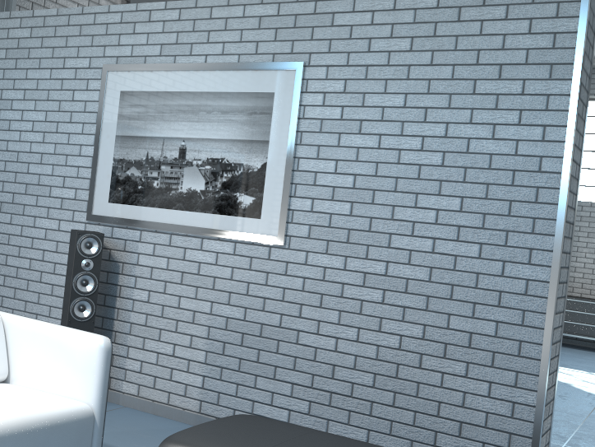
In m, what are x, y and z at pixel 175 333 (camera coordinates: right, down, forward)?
(-0.72, 0.66, 4.35)

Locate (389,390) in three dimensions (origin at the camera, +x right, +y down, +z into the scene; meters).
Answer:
(0.47, 0.84, 3.66)

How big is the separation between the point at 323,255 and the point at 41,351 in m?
1.47

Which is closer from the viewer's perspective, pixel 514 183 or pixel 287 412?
pixel 514 183

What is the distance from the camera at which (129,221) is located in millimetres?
4555

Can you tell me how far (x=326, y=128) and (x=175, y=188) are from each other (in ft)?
3.44

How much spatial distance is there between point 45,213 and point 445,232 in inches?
110

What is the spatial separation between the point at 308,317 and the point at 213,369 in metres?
0.70

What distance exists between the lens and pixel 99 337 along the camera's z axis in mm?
3104

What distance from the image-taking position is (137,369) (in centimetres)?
448

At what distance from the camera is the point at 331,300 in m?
3.85

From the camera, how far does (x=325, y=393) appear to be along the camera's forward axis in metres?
3.84

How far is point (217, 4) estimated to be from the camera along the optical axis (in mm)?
4343

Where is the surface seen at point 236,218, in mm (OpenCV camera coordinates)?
(-348, -28, 4165)

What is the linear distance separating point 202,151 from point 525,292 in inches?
79.6

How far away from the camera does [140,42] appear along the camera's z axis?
4625mm

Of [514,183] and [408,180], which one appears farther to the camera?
[408,180]

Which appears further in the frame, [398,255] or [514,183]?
[398,255]

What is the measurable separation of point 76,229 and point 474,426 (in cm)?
282

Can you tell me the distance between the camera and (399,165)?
146 inches

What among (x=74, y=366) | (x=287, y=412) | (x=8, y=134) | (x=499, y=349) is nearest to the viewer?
(x=74, y=366)

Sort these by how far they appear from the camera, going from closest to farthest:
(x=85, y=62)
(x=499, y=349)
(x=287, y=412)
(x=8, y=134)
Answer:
(x=499, y=349) → (x=287, y=412) → (x=85, y=62) → (x=8, y=134)

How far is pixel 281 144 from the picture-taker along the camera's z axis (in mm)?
4046
